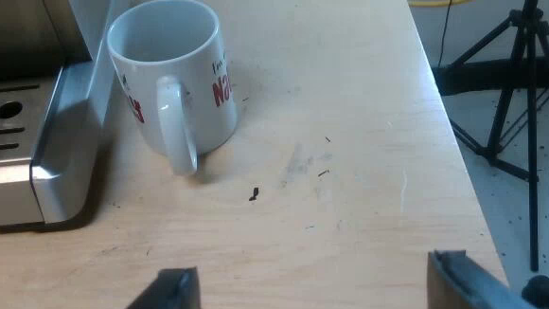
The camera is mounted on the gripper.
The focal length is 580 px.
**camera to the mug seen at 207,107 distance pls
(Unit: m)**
0.44m.

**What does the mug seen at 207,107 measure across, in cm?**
8cm.

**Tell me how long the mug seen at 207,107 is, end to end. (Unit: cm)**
14cm.

